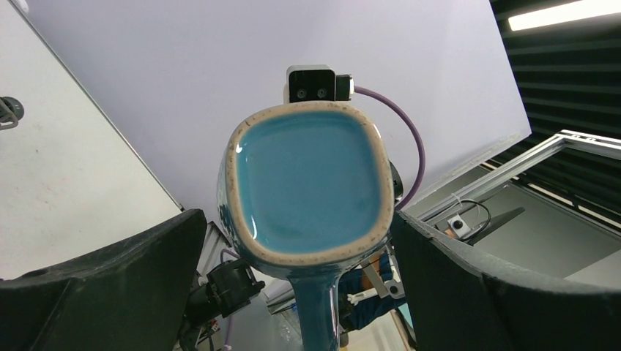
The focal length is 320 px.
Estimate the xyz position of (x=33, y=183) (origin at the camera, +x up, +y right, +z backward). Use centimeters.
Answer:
(-0.5, -38.4, -43.7)

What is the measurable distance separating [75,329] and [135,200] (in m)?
0.620

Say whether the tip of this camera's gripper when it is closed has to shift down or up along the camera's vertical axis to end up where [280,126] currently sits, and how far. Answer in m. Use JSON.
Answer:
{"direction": "up", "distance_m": 0.033}

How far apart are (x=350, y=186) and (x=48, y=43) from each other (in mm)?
881

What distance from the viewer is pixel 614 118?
6.319 ft

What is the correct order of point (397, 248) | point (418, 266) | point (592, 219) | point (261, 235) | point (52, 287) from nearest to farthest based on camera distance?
point (52, 287), point (261, 235), point (418, 266), point (397, 248), point (592, 219)

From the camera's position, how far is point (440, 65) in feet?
2.747

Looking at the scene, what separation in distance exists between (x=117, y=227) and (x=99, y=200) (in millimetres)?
53

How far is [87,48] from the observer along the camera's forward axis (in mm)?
697

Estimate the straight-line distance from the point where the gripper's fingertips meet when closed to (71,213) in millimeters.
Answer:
472

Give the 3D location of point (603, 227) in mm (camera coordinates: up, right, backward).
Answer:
(-402, 2447, -2598)

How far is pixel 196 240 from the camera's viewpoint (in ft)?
0.454

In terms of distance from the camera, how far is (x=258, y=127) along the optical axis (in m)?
0.096

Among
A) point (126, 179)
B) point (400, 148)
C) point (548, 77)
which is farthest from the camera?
point (548, 77)

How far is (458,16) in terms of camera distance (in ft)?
2.640

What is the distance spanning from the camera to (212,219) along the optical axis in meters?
0.844

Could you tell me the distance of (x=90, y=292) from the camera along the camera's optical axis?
0.236ft

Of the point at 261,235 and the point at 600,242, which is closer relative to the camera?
the point at 261,235

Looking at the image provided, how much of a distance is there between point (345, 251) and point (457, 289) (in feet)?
0.102

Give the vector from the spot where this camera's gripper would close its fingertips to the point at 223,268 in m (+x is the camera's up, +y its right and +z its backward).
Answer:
(-0.133, -0.138, -0.382)

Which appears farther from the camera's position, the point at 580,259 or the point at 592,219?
the point at 592,219

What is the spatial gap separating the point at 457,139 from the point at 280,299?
0.690m

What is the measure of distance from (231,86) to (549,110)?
8.640 feet

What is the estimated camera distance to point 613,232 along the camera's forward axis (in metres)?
2.539

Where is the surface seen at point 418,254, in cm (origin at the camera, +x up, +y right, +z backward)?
(-2.7, 3.9, -11.2)

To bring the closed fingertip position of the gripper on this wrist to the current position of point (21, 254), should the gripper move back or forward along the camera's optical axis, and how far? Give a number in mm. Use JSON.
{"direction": "forward", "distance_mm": 223}

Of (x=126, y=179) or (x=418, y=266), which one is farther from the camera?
(x=126, y=179)
